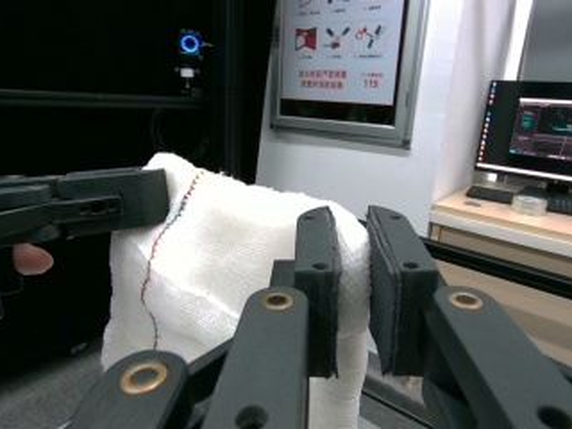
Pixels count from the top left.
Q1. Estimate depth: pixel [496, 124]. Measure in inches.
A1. approx. 57.9 inches

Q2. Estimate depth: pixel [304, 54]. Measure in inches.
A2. approx. 58.6 inches

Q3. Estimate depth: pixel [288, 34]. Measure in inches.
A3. approx. 59.9 inches

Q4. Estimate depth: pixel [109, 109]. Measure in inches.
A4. approx. 51.0 inches

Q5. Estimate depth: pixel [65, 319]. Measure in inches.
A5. approx. 61.5 inches

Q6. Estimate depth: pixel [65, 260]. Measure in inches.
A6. approx. 59.0 inches

